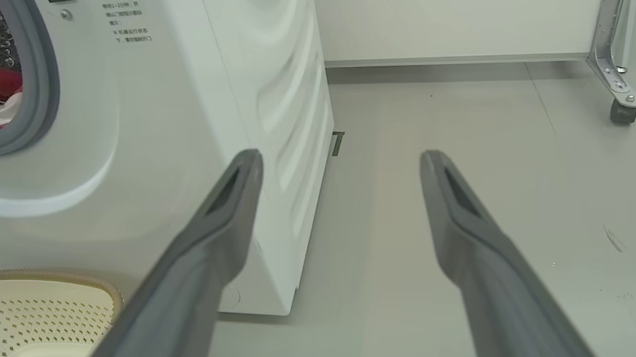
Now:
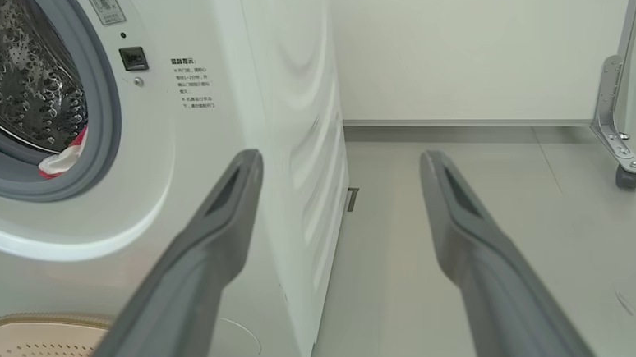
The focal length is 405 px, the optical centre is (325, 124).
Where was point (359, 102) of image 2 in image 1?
[336, 41]
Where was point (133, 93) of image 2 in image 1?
[63, 29]
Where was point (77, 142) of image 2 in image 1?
[20, 89]
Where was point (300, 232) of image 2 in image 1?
[273, 178]
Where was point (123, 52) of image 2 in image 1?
out of view
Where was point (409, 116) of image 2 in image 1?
[397, 54]
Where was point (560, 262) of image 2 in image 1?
[549, 199]
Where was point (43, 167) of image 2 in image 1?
out of view
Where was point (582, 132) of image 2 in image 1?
[577, 66]
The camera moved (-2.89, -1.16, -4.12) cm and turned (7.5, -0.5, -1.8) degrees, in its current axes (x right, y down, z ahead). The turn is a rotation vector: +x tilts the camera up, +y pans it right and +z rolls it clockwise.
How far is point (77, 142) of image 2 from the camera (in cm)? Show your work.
In image 1: (20, 89)
Lens distortion: too large to triangulate
Estimated depth ~ 45.9 cm
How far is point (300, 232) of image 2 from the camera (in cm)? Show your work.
In image 1: (273, 178)
Lens distortion: small
With the camera's turn undone = (273, 178) rotated by (-7.5, 0.5, 1.8) degrees = (273, 231)
Parallax in x = 273 - 300 = -27 px
Pixels from centre = 273 - 325 = -52 px
Depth = (focal length * move right - pixels from centre * move ahead) / parallax = (405 * (-2.89) - (-52) * (-4.12)) / (-27) = (-1170.45 - 214.24) / (-27) = -1384.69 / (-27) = 51.3 cm
